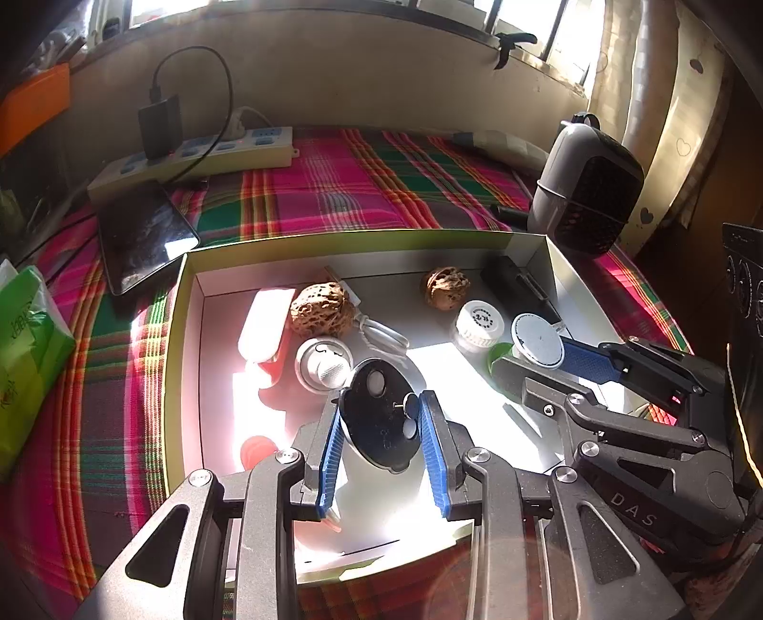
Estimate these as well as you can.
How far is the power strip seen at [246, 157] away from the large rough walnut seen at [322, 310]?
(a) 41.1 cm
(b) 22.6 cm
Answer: (b) 22.6 cm
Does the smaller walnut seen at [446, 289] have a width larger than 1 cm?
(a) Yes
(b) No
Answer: (a) Yes
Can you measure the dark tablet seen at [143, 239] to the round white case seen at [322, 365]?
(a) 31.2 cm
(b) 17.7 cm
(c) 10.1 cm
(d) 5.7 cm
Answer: (b) 17.7 cm
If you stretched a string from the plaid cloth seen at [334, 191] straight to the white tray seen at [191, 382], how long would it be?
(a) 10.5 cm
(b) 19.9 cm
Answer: (b) 19.9 cm
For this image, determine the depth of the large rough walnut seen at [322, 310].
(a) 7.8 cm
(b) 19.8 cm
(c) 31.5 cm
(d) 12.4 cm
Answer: (d) 12.4 cm
